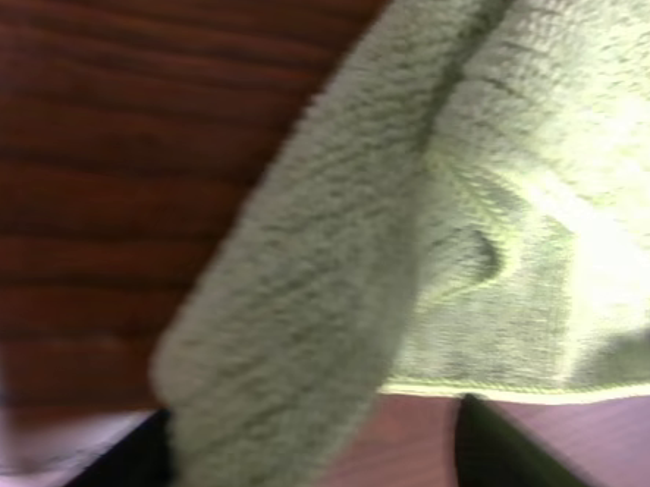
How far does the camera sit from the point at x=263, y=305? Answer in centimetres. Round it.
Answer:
9
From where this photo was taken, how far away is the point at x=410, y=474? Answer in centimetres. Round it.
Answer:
13
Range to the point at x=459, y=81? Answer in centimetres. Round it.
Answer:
9
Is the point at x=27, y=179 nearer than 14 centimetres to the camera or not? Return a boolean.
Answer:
true
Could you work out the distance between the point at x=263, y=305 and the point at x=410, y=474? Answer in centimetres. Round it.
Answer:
8
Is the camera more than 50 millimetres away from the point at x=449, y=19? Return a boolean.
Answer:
true
